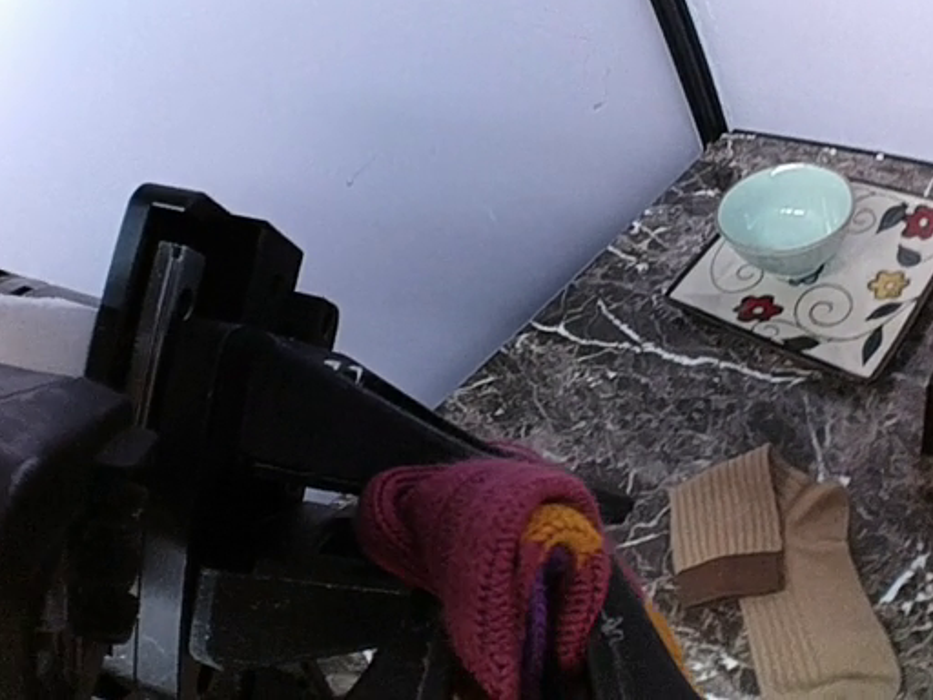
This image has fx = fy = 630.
(1) To back off from the tan-brown sock at <820, 646>, should the gripper head right or left in the camera's view?
[A] right
[B] left
Solution: B
(2) To place a caption next to the tan-brown sock at <820, 646> outside the gap between the tan-brown sock at <820, 646> and the gripper, should it sit to the left or right of the tan-brown sock at <820, 646>?
[A] right
[B] left
Solution: A
